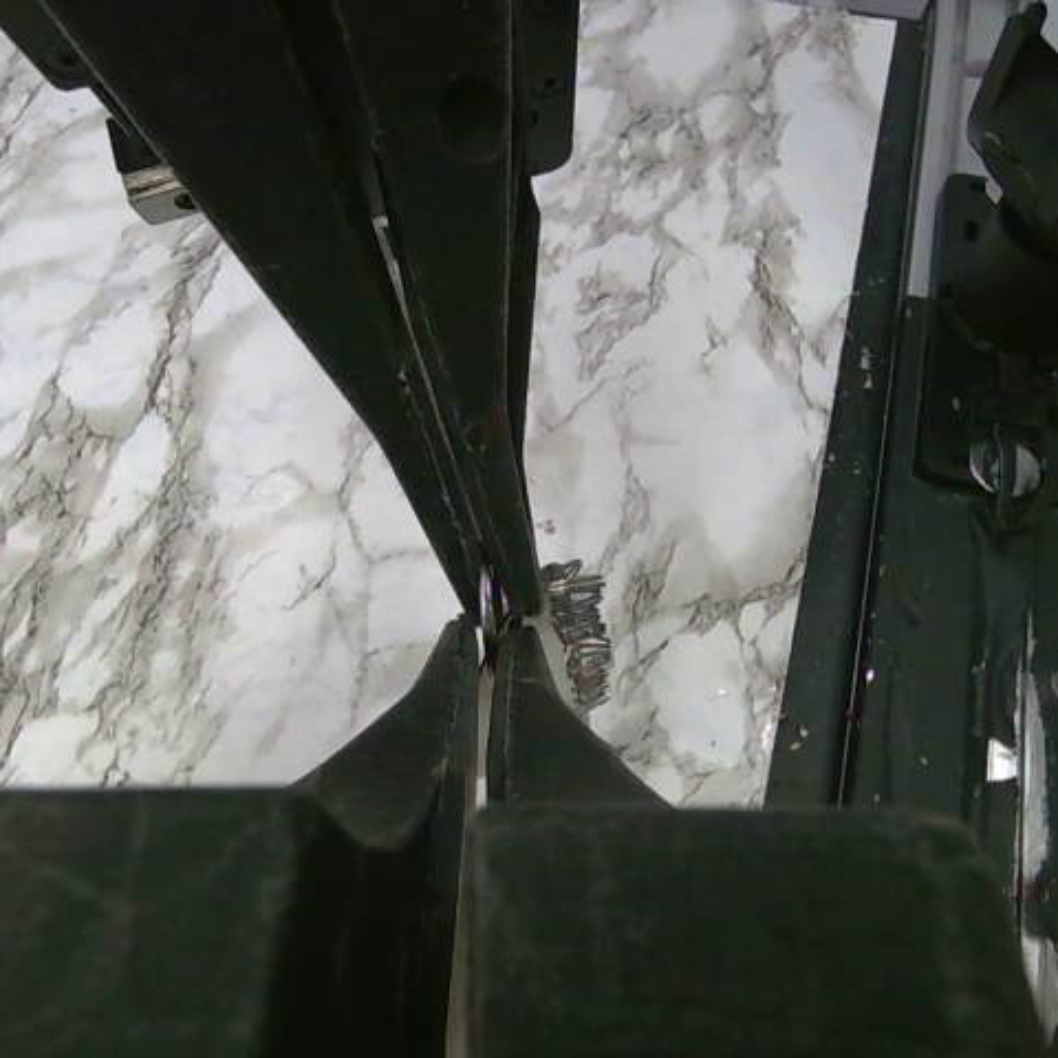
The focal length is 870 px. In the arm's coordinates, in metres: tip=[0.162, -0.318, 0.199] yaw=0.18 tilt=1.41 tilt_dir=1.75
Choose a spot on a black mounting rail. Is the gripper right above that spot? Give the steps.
Black mounting rail: pixel (970, 549)
Spot straight below the gripper: (495, 648)
Gap right in the image ≈ 0.189 m
Gap up in the image ≈ 0.121 m
Image right, in the arm's axes = (cos(yaw), sin(yaw)) = (cos(0.18), sin(0.18)) = (0.984, 0.179)
Image up, in the arm's axes = (-sin(yaw), cos(yaw)) = (-0.179, 0.984)
Move = gap right · image right + gap up · image up = 0.189 · (0.984, 0.179) + 0.121 · (-0.179, 0.984) = (0.164, 0.153) m
New position = tip + move = (0.162, -0.318) + (0.164, 0.153) = (0.326, -0.165) m
Distance to move = √(0.164² + 0.153²) = 0.224 m
Lined up (within 0.02 m)? 0.224 ≥ 0.02, so no
